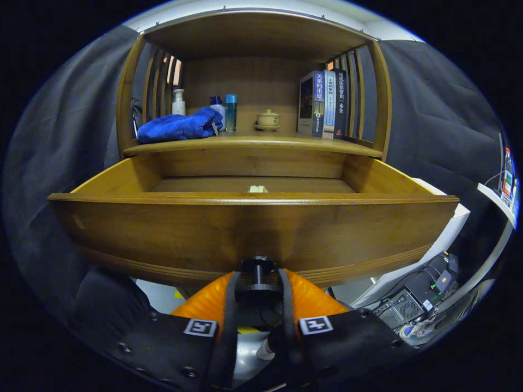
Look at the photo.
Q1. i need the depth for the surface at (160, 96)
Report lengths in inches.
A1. about 15 inches

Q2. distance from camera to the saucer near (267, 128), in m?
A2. about 0.54 metres

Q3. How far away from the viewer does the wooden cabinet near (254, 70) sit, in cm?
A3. about 51 centimetres

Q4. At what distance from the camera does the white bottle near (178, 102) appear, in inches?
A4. about 18 inches

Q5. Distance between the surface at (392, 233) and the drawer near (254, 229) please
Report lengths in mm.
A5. about 150 millimetres

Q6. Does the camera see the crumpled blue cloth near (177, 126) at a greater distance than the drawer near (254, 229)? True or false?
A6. true

